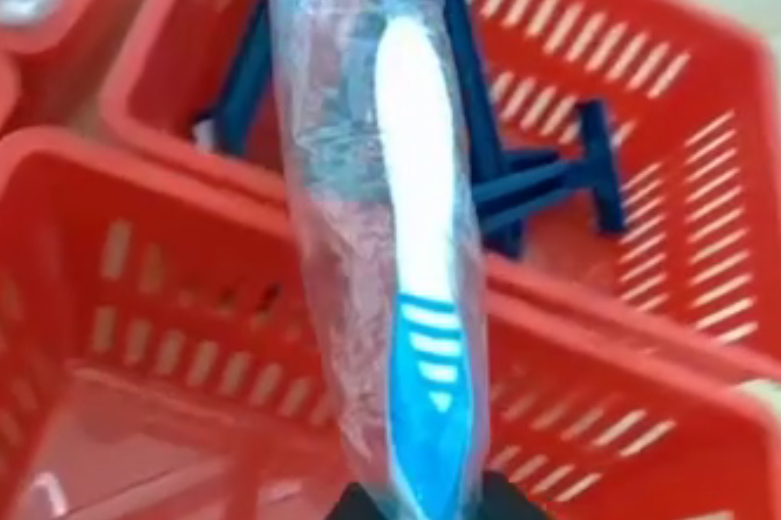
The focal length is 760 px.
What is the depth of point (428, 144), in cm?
10.6
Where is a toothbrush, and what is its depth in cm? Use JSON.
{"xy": [430, 397], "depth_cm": 10.2}
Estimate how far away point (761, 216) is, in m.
0.185
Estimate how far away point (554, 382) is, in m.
0.150
